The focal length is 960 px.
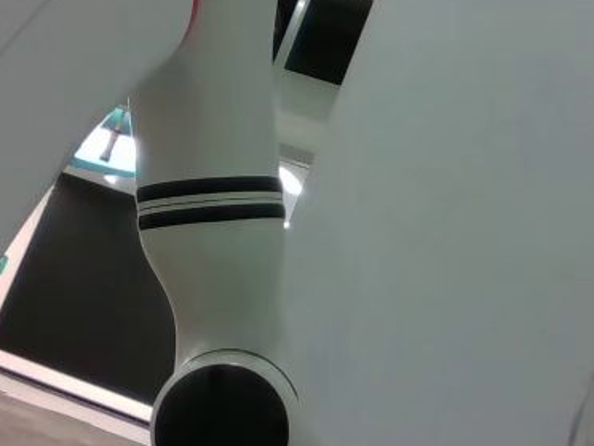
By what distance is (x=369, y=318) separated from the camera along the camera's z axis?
795 millimetres

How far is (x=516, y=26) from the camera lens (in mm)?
828

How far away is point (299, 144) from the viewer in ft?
15.50

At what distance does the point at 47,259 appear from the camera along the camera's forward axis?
5.99 metres

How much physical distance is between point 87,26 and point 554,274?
54.2cm

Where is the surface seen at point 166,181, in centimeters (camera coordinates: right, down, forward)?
(-5.9, -1.9, 45.2)

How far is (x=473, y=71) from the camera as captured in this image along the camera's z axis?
82.7 centimetres

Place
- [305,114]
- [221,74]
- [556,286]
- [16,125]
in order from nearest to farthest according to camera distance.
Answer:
[16,125] < [221,74] < [556,286] < [305,114]

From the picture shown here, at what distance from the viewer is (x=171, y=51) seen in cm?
39.8

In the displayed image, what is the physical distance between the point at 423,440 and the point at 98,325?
5.13 metres

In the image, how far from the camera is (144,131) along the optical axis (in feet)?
1.50

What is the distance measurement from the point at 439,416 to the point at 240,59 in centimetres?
41.6

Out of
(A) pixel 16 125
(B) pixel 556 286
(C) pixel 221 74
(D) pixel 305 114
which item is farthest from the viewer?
(D) pixel 305 114

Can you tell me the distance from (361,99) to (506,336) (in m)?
0.24

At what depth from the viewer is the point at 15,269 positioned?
6.43m

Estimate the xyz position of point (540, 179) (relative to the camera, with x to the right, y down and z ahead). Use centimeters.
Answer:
(20.2, -3.6, 79.1)

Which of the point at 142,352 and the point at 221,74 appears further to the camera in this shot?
the point at 142,352

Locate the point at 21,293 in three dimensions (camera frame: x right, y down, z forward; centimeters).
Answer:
(-164.5, 42.4, 601.4)

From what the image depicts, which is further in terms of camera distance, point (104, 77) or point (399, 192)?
point (399, 192)

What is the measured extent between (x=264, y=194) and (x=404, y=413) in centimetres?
36.7

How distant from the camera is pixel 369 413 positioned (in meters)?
0.78

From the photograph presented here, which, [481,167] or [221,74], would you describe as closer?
[221,74]

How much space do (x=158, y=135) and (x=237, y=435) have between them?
0.14 meters
